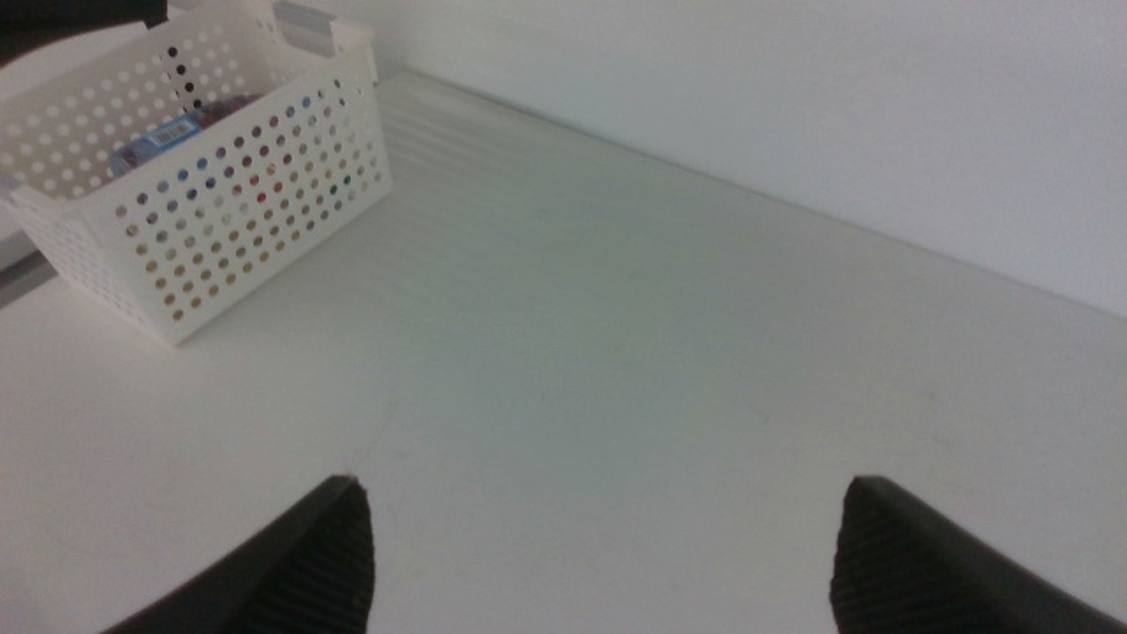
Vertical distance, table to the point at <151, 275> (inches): 3.0
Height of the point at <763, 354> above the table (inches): 0.0
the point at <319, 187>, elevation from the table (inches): 2.4
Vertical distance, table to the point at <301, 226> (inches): 1.5
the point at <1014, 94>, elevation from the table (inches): 5.2
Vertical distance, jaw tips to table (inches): 12.2
